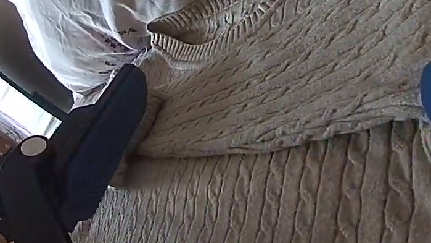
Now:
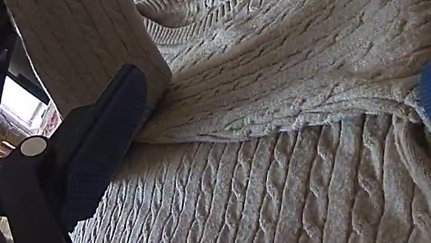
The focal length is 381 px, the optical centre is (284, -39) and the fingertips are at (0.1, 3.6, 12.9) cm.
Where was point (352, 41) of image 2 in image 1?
[376, 54]
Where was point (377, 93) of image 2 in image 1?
[404, 101]
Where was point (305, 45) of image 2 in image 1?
[331, 58]
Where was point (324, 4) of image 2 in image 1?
[346, 19]
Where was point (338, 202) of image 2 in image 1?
[371, 203]
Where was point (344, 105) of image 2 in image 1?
[374, 113]
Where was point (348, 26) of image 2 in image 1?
[372, 39]
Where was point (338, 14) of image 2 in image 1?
[361, 28]
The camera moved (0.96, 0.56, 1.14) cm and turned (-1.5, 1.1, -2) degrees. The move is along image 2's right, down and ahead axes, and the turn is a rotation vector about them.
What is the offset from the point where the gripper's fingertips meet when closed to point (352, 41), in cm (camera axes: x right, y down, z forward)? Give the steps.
In image 1: (376, 54)
Lens distortion: too large to triangulate
Depth by eye ≈ 18.1 cm
Right of the camera = (x − centre x) × depth ÷ focal length = (352 − 284) × 18.1 ÷ 381 = 3.2 cm
Down from the camera = (y − centre y) × depth ÷ focal length = (41 − (-39)) × 18.1 ÷ 381 = 3.8 cm
Offset = (right, down, depth) − fingertips = (3.2, 3.8, 18.1) − (0.1, 3.6, 12.9) = (3.1, 0.2, 5.2) cm
Between the fingers? no
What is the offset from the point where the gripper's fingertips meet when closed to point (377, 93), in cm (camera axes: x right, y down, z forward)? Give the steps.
In image 1: (404, 101)
Lens distortion: too large to triangulate
Depth by eye ≈ 13.4 cm
Right of the camera ≈ 3.5 cm
Down from the camera ≈ 5.0 cm
Offset = (right, down, depth) − fingertips = (3.5, 5.0, 13.4) − (0.1, 3.6, 12.9) = (3.4, 1.4, 0.5) cm
Between the fingers? maybe
